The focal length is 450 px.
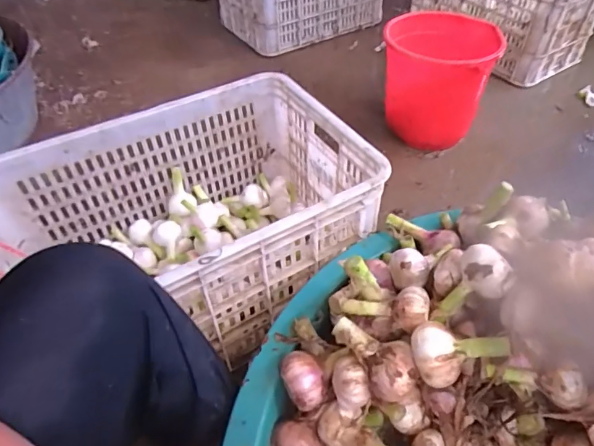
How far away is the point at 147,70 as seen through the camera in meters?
1.529

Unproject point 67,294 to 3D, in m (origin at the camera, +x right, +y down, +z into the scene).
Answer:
(-0.185, 0.057, 0.382)

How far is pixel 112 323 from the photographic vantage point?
38.7 cm

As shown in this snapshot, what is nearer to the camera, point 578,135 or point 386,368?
point 386,368

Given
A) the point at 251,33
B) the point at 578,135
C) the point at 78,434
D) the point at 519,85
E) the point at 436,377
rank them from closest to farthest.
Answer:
1. the point at 78,434
2. the point at 436,377
3. the point at 578,135
4. the point at 519,85
5. the point at 251,33

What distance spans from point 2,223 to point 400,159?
83.1cm

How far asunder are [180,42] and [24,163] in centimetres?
100.4

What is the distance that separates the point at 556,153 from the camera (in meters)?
1.184

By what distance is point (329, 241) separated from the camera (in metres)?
0.688

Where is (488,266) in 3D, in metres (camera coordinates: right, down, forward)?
(0.187, 0.042, 0.427)

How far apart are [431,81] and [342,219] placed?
20.10 inches

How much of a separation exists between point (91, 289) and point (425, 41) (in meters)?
1.039

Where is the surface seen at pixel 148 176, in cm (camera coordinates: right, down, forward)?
(-27.0, -8.7, 83.6)

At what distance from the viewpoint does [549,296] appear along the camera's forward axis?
40.8 cm

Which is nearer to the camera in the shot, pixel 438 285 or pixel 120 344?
pixel 120 344

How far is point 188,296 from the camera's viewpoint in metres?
0.615

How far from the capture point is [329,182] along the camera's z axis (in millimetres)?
810

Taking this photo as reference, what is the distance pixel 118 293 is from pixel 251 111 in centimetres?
54.1

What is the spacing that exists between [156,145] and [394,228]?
443 millimetres

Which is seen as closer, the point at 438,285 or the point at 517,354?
the point at 517,354

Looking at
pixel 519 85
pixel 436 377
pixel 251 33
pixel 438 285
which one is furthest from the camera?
pixel 251 33

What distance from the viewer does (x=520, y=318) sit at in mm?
416

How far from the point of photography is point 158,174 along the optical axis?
84.9 cm
